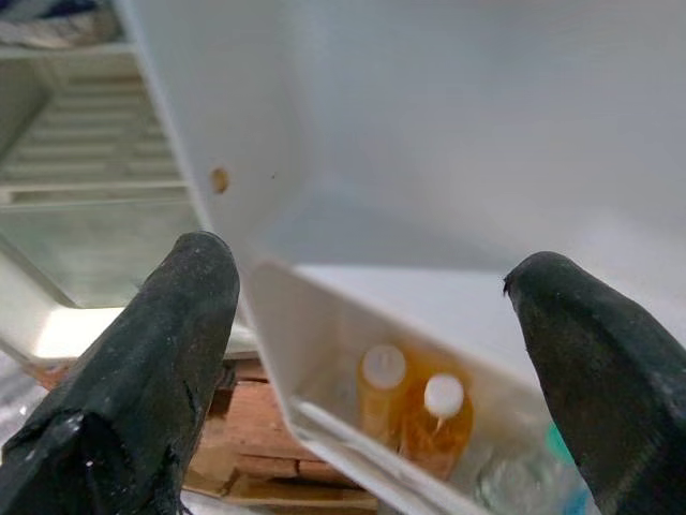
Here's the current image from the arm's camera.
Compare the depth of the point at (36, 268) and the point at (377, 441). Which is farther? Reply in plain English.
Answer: Of the point at (36, 268) and the point at (377, 441), the one sitting further away is the point at (36, 268).
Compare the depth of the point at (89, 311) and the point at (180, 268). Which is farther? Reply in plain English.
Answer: Of the point at (89, 311) and the point at (180, 268), the one sitting further away is the point at (89, 311).
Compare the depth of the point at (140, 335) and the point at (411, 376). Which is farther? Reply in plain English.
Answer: Of the point at (140, 335) and the point at (411, 376), the one sitting further away is the point at (411, 376).
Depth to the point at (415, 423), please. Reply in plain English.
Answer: The camera is separated from the point at (415, 423) by 14.4 inches.
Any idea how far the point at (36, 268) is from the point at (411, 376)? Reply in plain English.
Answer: As the crow flies, the point at (36, 268) to the point at (411, 376) is 21.7 inches.
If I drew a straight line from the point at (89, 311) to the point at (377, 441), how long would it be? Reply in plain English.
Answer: Going straight from the point at (89, 311) to the point at (377, 441) covers 20.7 inches.
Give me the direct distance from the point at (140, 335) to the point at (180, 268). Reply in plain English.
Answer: A straight line from the point at (140, 335) to the point at (180, 268) would be 0.8 inches long.
